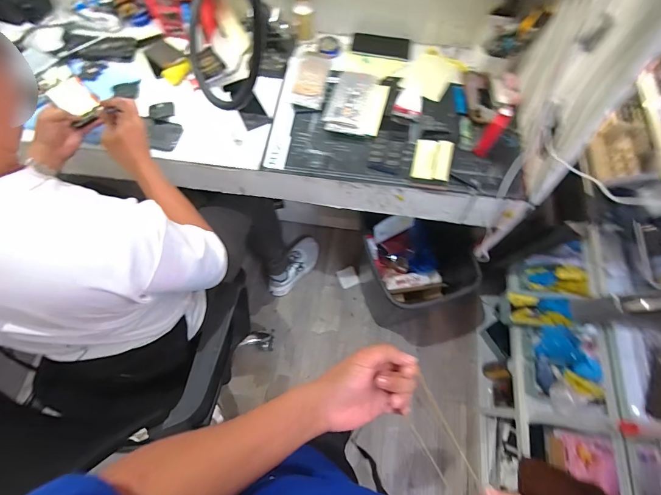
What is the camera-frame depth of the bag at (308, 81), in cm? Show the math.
Opposite edges: (318, 53), (304, 107)
Actual size across the line of sight ≈ 13.9 cm
Size in pixels = sqrt((318 - 304)^2 + (107 - 53)^2) = 56 px
Focal length ≈ 340 px
Depth = focal length * actual size / size in pixels = 340 * 13.9 / 56 = 84.4 cm
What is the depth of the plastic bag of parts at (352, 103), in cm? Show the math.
Opposite edges: (358, 72), (337, 132)
Actual size across the line of sight ≈ 14.9 cm
Size in pixels = sqrt((358 - 337)^2 + (132 - 72)^2) = 64 px
Depth = focal length * actual size / size in pixels = 340 * 14.9 / 64 = 79.2 cm
